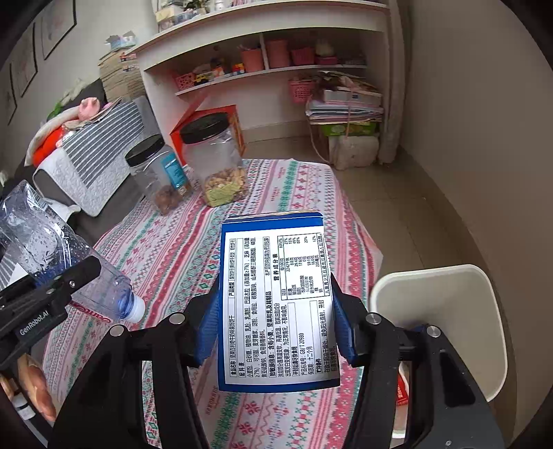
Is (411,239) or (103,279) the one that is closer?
(103,279)

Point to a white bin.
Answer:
(484, 311)

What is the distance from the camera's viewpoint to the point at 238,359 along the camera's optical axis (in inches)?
3.25

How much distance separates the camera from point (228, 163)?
0.370 meters

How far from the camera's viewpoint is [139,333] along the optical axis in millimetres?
66

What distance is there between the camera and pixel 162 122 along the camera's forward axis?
0.784 m

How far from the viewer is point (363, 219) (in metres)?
0.687

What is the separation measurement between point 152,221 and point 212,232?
0.601ft

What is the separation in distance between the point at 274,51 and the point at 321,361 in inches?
43.42

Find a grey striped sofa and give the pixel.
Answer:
(100,145)

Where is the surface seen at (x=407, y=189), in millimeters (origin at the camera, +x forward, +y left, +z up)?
(748, -535, 147)

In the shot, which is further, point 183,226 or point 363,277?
point 183,226

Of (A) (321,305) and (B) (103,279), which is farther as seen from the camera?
(B) (103,279)

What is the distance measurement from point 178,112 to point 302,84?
63.7 centimetres

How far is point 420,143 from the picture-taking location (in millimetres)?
684

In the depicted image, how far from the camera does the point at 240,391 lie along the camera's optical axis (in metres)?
0.074

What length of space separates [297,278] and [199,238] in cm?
31.0

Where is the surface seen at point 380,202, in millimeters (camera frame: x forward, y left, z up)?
(726, -387, 83)

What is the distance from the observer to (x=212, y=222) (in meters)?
0.388
